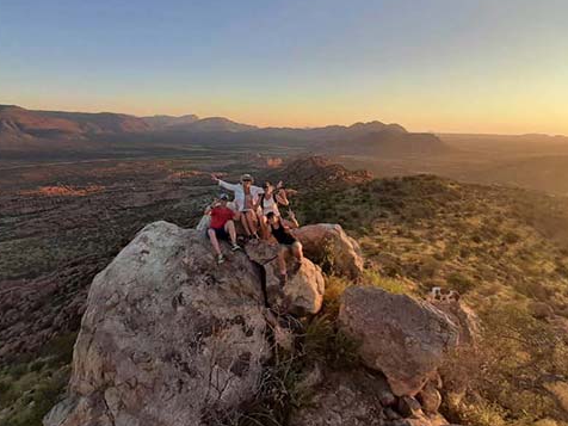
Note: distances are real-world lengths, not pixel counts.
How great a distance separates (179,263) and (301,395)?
3.43 m

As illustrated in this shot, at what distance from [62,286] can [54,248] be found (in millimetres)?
22708

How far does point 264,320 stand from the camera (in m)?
7.53

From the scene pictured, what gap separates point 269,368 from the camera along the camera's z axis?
6927 millimetres

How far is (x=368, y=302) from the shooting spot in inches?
307

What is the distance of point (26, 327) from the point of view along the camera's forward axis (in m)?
20.8

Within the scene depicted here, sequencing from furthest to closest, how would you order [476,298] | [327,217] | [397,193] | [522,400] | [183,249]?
[397,193], [327,217], [476,298], [522,400], [183,249]

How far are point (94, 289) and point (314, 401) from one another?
494 cm

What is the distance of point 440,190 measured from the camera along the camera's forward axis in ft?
109

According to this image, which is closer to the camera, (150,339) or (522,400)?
(150,339)

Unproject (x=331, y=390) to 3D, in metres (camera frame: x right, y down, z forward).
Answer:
(0.81, 3.17, 7.03)

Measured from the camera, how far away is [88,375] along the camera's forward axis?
7.03 meters

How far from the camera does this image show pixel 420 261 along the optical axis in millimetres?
19119

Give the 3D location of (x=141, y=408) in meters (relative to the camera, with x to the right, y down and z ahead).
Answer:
(-2.49, 3.41, 6.51)

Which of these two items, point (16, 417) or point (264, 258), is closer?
point (264, 258)

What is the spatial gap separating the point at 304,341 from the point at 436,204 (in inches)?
976

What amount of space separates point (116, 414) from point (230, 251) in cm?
374

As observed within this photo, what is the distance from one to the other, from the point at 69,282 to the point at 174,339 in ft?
74.6

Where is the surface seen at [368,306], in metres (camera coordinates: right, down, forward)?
(1.60, 1.82, 7.77)

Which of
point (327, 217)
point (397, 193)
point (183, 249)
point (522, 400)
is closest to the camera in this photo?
point (183, 249)

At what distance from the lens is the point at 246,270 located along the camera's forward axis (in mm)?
8179

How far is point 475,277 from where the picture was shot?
1815 centimetres

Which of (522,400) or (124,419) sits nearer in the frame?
(124,419)
